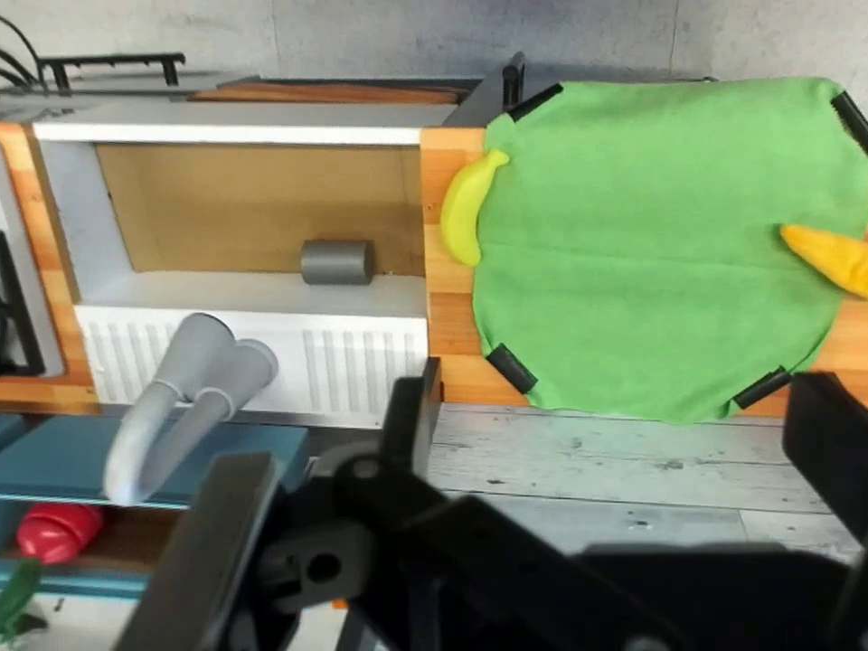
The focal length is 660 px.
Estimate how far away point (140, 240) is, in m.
0.688
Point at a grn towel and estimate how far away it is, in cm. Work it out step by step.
Pixel: (648, 299)
Edge pixels: (681, 83), (681, 422)
Size in pixels = 422 - 83 = 339 px
Physical size ~ 27.5 cm
Distance from the camera = focal length * physical size / size in pixels = 660 * 27.5 / 339 = 53.5 cm
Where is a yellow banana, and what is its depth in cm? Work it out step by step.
Pixel: (472, 182)
Edge pixels: (453, 257), (483, 157)
Size in pixels = sqrt((483 - 453)**2 + (257 - 157)**2) = 104 px
Physical size ~ 7.8 cm
Distance from the camera = focal length * physical size / size in pixels = 660 * 7.8 / 104 = 49.5 cm
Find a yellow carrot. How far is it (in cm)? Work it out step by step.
Pixel: (857, 265)
Edge pixels: (838, 285), (857, 240)
Size in pixels = sqrt((857 - 838)**2 + (285 - 240)**2) = 49 px
Physical size ~ 3.5 cm
Distance from the camera = focal length * physical size / size in pixels = 660 * 3.5 / 49 = 47.1 cm
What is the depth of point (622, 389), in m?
0.564
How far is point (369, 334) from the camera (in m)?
0.589
